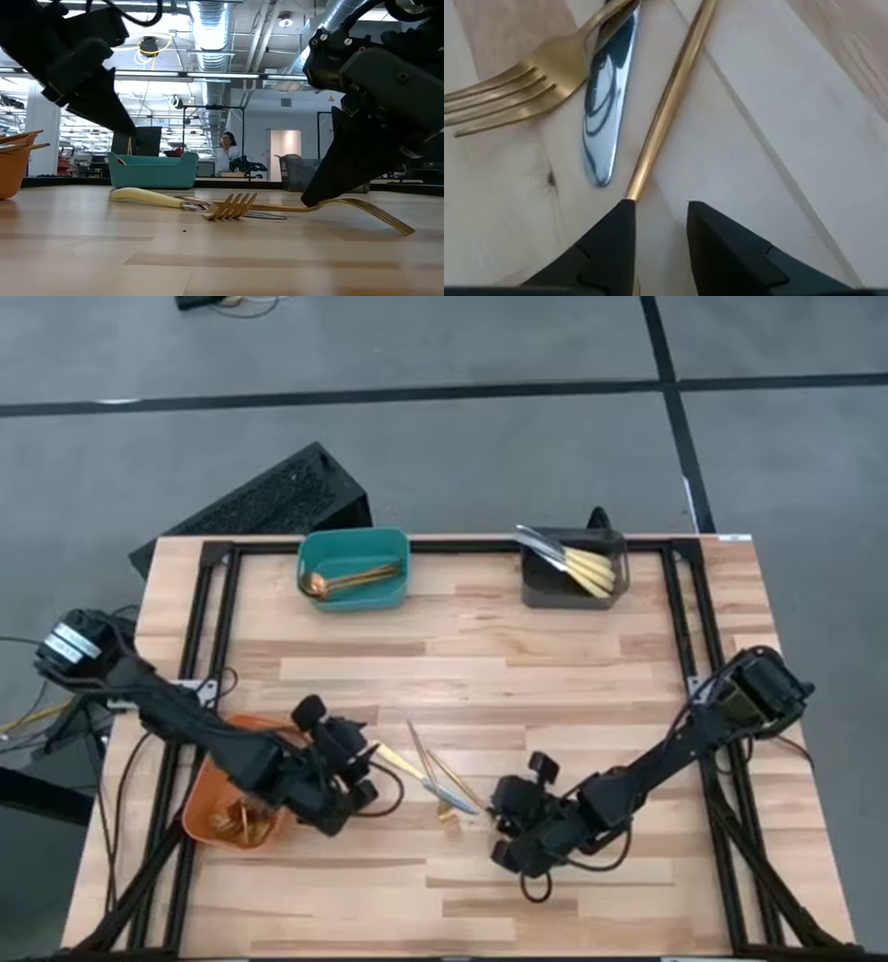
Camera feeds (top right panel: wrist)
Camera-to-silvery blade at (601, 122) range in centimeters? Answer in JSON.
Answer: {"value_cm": 11.4}
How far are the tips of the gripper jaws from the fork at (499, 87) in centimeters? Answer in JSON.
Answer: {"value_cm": 6.9}
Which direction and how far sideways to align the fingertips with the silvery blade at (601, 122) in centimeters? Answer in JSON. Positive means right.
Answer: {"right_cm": -2.0}
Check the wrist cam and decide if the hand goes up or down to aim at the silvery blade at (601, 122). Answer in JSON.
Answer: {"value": "up"}
